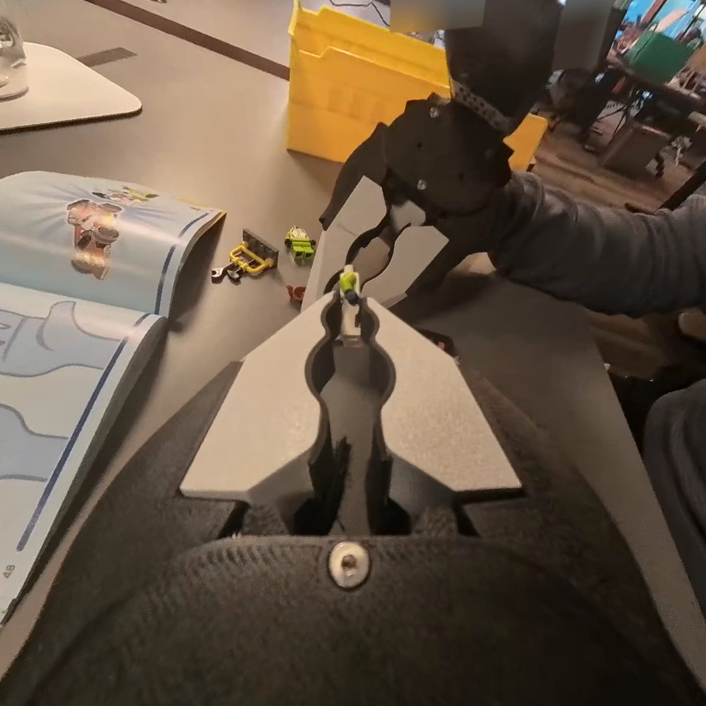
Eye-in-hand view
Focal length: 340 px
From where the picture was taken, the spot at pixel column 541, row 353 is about 0.281m away.
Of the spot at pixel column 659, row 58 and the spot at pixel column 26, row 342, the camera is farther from the spot at pixel column 659, row 58.
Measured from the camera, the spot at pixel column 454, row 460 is 0.071m away.
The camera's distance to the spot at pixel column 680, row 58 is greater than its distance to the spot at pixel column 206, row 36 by 2.500m.
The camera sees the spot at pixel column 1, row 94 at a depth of 0.270m.
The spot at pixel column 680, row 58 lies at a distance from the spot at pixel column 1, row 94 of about 5.011m.
